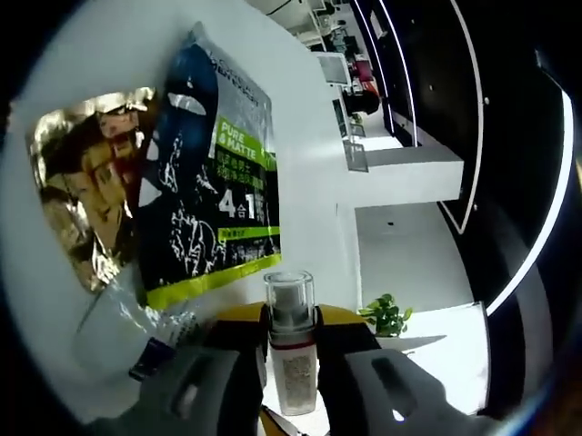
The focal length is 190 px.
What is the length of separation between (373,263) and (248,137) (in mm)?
3170

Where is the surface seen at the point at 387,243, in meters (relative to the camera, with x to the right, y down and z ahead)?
(1.646, 0.450, 3.081)

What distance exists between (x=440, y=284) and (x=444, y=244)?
83.3 centimetres

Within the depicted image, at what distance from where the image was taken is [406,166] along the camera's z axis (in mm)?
2417

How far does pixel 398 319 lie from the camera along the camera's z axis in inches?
36.03

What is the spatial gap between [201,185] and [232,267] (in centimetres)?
4.9

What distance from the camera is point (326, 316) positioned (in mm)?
91

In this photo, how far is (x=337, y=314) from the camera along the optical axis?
0.091 m

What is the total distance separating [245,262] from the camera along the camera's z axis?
11.7 cm

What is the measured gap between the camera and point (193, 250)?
79 mm

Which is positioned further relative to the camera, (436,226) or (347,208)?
(436,226)

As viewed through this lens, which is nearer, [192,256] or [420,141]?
[192,256]

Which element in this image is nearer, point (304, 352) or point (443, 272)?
point (304, 352)

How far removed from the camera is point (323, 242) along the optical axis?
0.318 m

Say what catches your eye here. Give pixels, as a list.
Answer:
- clear-capped bottle (291,350)

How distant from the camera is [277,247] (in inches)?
6.21

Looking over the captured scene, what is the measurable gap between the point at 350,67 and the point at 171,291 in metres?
4.936

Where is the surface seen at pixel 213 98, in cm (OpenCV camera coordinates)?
(-4.8, -7.1, 9.0)
